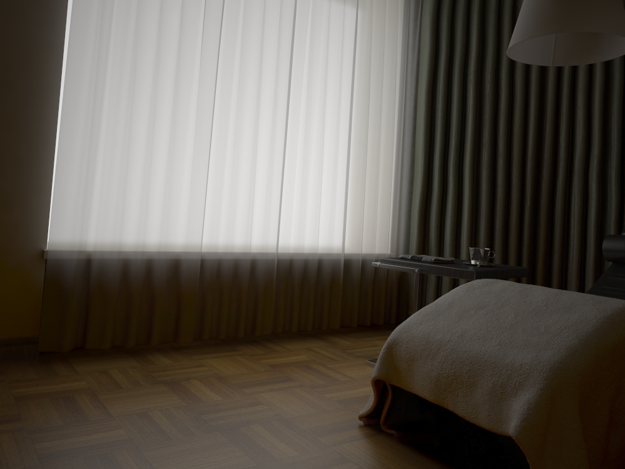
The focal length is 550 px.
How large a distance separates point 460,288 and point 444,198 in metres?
1.64

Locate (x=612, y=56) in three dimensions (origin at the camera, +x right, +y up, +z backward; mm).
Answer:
(1206, 714, -2159)

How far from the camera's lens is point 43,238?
8.14 ft

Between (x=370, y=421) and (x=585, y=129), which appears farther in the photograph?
(x=585, y=129)

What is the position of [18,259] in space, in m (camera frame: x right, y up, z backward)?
(-1.28, -0.11, -2.43)

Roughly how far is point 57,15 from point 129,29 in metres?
0.31

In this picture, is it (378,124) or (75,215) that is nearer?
(75,215)

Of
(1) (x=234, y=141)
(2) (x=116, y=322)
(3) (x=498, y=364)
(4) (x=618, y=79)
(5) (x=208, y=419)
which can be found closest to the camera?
(3) (x=498, y=364)

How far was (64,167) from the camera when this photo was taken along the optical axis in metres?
2.43

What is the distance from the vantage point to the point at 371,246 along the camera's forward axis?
345cm

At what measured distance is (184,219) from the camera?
2782 mm

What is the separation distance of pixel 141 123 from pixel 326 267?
1.33m

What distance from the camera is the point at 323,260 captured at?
3.28 metres

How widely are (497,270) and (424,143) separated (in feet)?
4.23

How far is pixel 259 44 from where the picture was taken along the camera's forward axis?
291cm

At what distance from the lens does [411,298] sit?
359cm

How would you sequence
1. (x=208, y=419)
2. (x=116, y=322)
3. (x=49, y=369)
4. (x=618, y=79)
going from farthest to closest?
(x=618, y=79)
(x=116, y=322)
(x=49, y=369)
(x=208, y=419)

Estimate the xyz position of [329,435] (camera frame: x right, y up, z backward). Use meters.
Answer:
(0.06, -0.65, -1.87)

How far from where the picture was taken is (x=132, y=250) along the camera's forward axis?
2635 mm

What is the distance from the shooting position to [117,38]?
2.50 meters

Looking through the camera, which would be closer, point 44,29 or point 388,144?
point 44,29

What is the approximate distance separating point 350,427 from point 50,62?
6.54 ft

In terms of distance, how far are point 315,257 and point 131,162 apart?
3.80 feet
